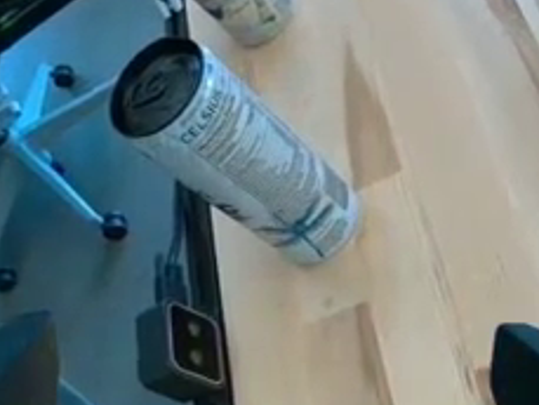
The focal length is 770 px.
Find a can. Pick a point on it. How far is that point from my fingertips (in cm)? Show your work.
Where the fingertips would meet: pixel (294, 352), depth ~ 10.9 cm
Can: pixel (189, 114), depth ~ 34.4 cm
Ahead = object depth - fingertip depth = 34.4 - 10.9 = 23.5 cm
Right of the fingertips ~ -2.4 cm
Down from the fingertips ~ -6.7 cm
Straight-line distance = sqrt(ahead**2 + right**2 + down**2) = sqrt(23.5**2 + (-2.4)**2 + (-6.7)**2) = 24.6 cm
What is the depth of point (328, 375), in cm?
42.2
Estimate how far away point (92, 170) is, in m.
2.011
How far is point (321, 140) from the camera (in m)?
0.497
